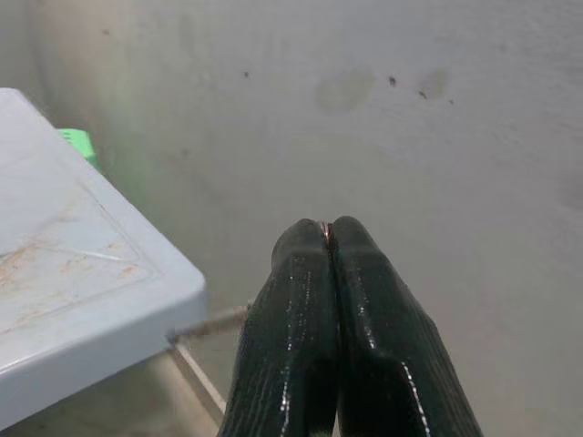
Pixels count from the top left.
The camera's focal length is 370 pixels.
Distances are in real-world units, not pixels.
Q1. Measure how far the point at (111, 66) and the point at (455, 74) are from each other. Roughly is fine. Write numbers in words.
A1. eight hundred fifty-five millimetres

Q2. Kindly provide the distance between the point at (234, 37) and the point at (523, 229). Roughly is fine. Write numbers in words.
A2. four hundred twenty-two millimetres

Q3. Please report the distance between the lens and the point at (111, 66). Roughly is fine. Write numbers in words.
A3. eight hundred ninety-two millimetres

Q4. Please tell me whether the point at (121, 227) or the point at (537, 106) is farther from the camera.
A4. the point at (121, 227)

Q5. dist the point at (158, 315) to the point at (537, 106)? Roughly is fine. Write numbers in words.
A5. three hundred millimetres

